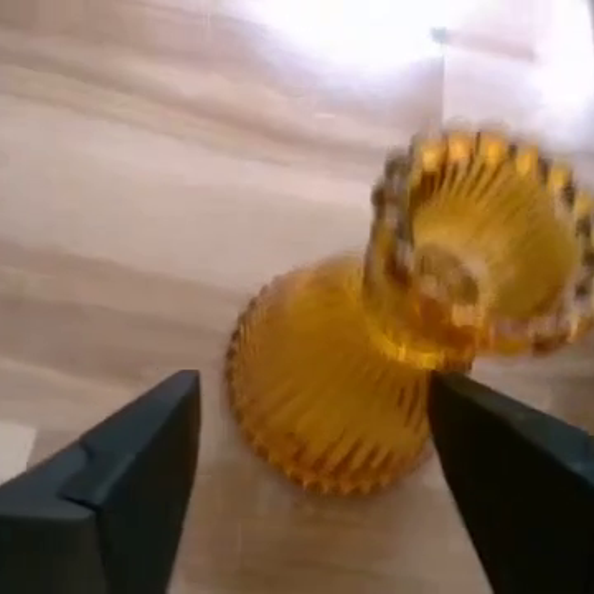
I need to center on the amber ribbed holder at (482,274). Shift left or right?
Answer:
right
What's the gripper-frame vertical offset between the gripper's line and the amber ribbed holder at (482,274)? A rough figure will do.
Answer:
up by 0.03 m
